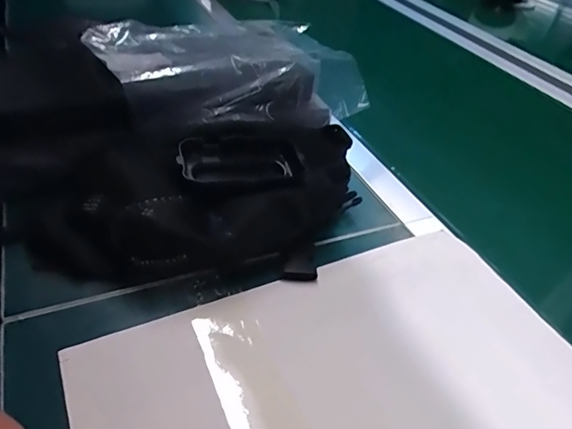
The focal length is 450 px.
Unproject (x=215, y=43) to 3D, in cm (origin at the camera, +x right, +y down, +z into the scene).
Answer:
(-8.4, -20.4, 54.2)

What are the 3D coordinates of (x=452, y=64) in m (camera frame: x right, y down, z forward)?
(0.427, -0.383, 1.156)

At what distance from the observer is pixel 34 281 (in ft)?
1.16

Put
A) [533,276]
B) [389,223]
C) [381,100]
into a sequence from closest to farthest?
[389,223], [533,276], [381,100]

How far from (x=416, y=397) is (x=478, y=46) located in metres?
1.02

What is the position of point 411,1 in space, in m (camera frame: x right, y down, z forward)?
(0.331, -0.562, 1.193)

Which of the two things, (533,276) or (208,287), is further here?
(533,276)

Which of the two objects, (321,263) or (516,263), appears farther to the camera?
(516,263)

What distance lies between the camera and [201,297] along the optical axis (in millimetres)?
354

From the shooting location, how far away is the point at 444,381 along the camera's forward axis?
0.33m

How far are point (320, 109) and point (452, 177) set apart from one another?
775mm

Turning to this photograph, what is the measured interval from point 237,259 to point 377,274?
0.398 ft

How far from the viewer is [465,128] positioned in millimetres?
1107

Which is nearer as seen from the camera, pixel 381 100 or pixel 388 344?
pixel 388 344

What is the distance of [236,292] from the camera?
0.36 metres

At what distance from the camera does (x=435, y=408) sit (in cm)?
31.3

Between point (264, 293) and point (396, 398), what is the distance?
0.408 feet

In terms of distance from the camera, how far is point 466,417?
1.012ft

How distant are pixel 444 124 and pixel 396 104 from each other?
0.21m

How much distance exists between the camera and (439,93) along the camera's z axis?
3.815 ft

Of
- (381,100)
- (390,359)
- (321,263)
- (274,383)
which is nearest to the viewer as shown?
(274,383)

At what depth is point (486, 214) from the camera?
3.658ft

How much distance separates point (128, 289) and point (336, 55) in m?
0.32
